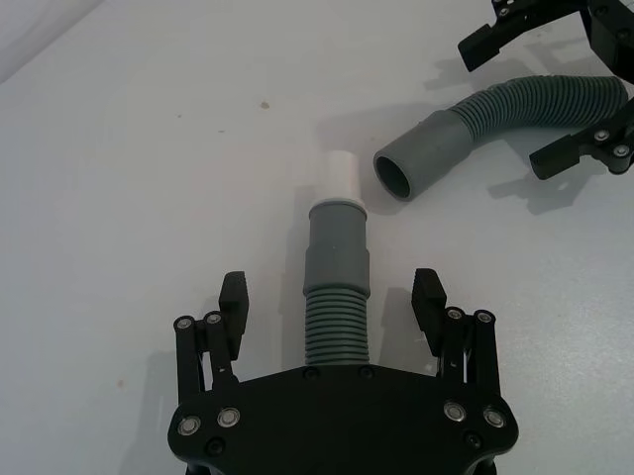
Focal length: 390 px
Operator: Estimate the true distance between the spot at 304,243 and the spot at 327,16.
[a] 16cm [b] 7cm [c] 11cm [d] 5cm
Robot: [a]
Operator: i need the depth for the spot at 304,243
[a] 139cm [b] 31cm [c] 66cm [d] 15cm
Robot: [d]
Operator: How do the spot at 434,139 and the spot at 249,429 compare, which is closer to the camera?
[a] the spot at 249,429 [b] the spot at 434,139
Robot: [a]
